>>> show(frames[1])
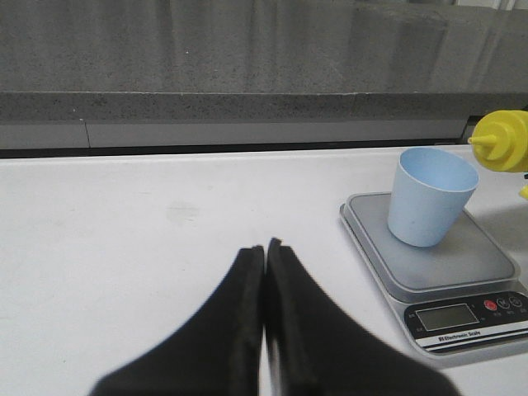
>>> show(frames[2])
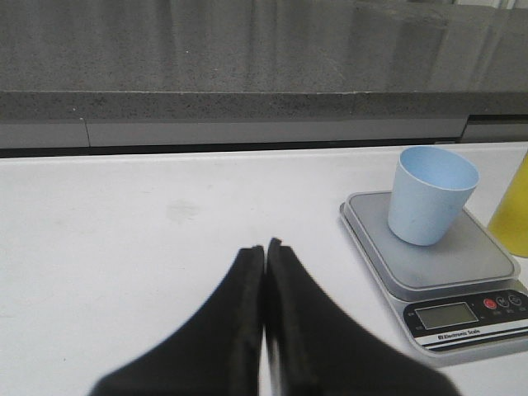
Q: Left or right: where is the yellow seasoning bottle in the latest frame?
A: right
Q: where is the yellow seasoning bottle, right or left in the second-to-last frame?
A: right
